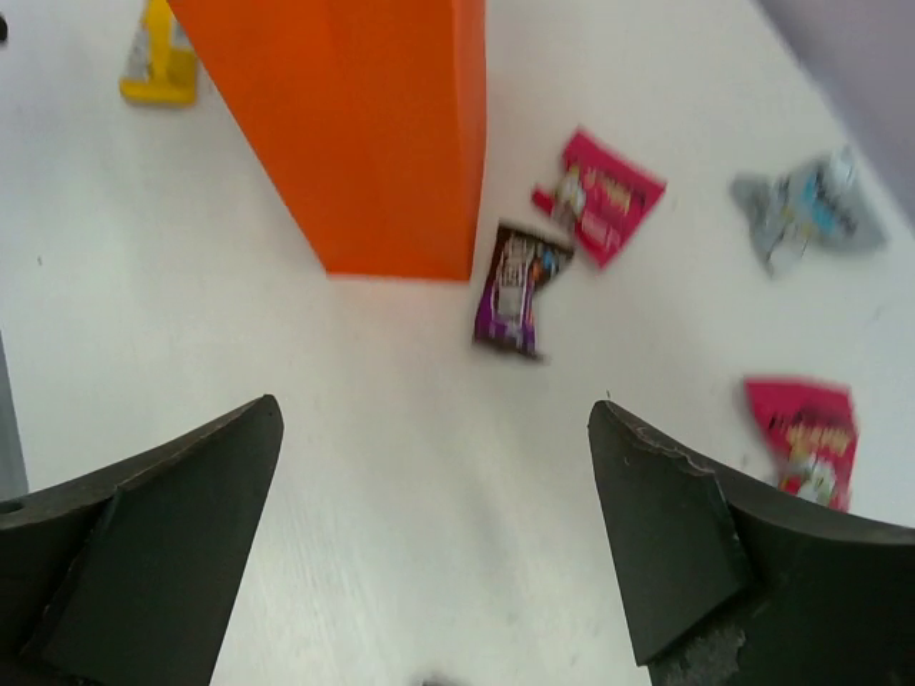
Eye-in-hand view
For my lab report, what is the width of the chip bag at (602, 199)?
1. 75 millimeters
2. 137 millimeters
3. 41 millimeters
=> 1. 75 millimeters
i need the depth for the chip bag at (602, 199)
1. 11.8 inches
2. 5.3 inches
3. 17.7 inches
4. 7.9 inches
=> 3. 17.7 inches
